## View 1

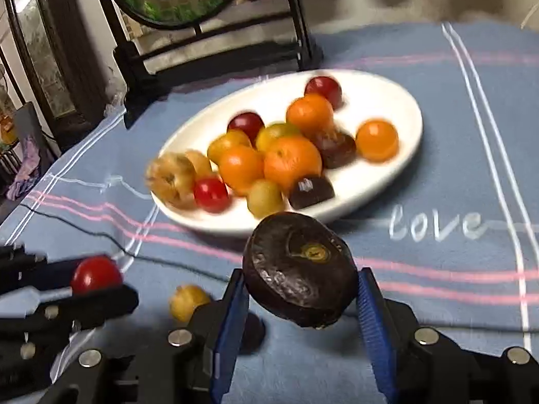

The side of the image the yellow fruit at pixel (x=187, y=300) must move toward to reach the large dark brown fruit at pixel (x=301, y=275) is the right.
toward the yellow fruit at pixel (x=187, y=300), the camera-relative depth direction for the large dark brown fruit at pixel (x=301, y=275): farther
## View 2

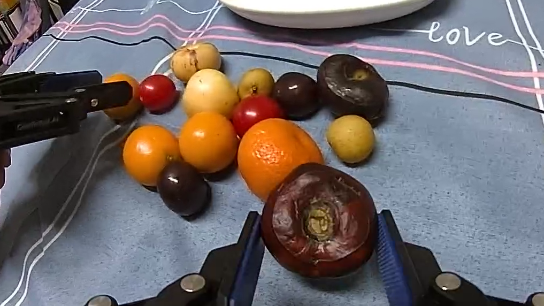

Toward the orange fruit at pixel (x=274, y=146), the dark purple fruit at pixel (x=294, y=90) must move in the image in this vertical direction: down.
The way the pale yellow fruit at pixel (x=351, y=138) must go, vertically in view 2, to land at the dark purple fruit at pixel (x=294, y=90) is up.
